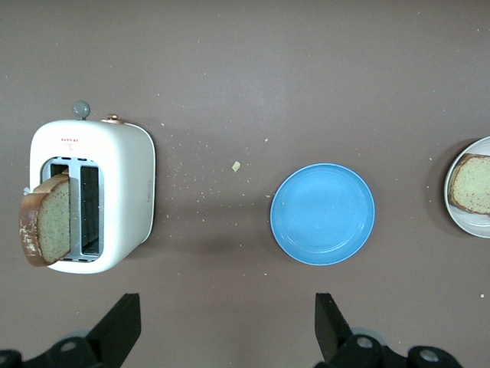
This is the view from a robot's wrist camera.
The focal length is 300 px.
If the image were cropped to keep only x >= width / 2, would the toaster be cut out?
Yes.
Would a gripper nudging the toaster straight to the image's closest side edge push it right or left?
Left.
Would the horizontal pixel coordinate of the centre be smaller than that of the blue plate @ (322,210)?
Yes.
